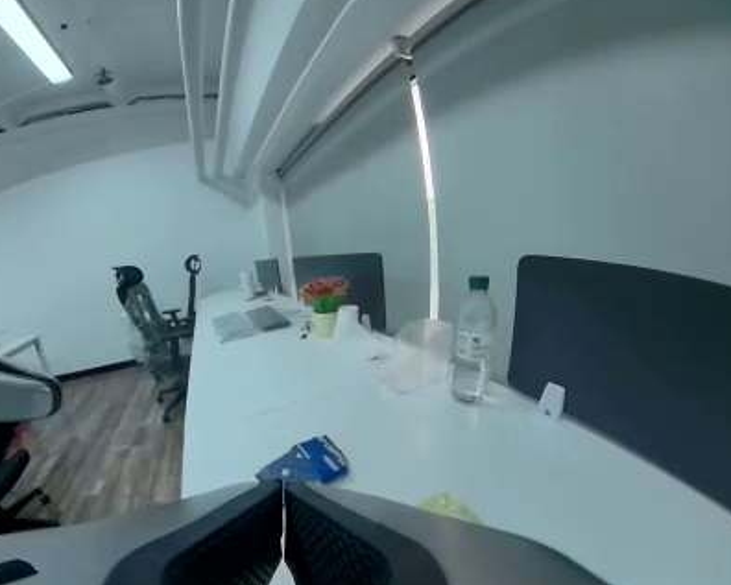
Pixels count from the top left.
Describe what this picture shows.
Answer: A gripper is held over a long white desk in an office, with a few items on the desk, dark divider panels along one side and chairs in the background.
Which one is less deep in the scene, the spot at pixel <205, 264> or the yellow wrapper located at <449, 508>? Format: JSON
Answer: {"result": "yellow wrapper located at <449, 508>"}
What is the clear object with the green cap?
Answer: It is a plastic bottle.
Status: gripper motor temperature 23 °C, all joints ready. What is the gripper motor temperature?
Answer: 23 °C
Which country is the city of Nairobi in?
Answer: Nairobi is in Kenya.
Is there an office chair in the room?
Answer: Yes, there is an office chair in the room.
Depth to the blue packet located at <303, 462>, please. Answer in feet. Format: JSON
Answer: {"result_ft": 1}
